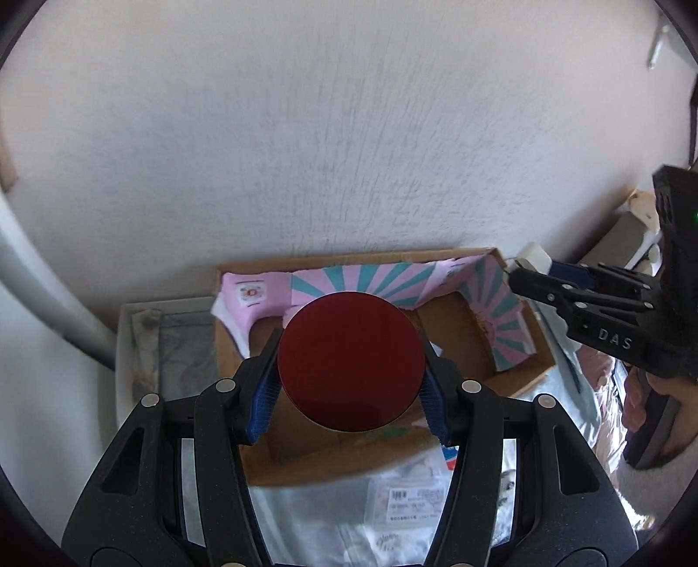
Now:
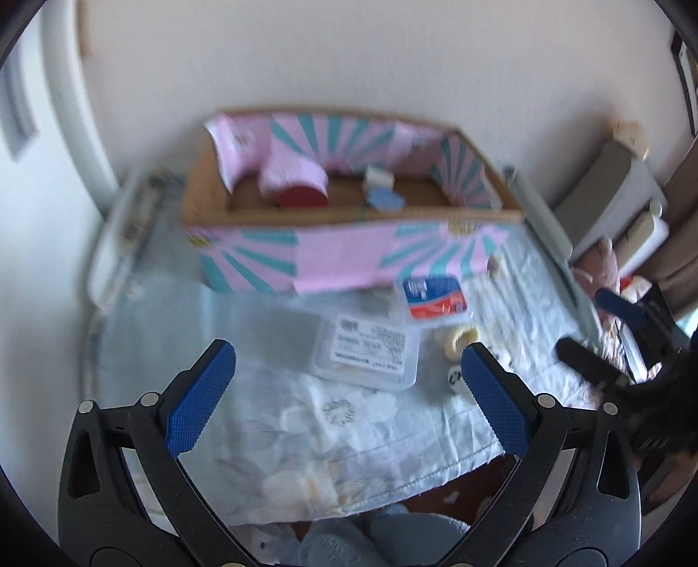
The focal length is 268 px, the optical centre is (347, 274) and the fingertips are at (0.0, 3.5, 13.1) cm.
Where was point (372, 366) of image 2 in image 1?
[419, 519]
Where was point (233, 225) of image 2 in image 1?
[282, 486]
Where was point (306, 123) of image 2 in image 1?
[334, 273]
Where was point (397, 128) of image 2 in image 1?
[437, 264]
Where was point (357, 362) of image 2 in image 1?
[407, 520]
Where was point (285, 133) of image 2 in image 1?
[308, 284]
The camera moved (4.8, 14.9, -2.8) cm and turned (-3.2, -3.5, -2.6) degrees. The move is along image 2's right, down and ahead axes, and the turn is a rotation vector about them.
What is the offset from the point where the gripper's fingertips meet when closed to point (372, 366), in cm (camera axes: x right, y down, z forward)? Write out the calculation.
Same point in image 1: (419, 519)
Lens distortion: too large to triangulate
Depth by eye ≈ 20.6 cm
Right of the camera ≈ 2.0 cm
Down from the camera ≈ 7.4 cm
Offset = (right, down, depth) − fingertips = (2.0, 7.4, 20.6) − (0.0, 3.5, 13.1) = (2.0, 3.9, 7.5) cm
Between the fingers? no
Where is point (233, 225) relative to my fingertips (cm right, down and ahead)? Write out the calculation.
Same point in image 1: (282, 486)
Lens distortion: too large to triangulate
Depth by eye ≈ 16.7 cm
Right of the camera ≈ -7.7 cm
Down from the camera ≈ -3.3 cm
Offset = (right, down, depth) − fingertips = (-7.7, -3.3, 16.7) − (0.0, 3.5, 13.1) = (-7.7, -6.8, 3.6) cm
Between the fingers? no
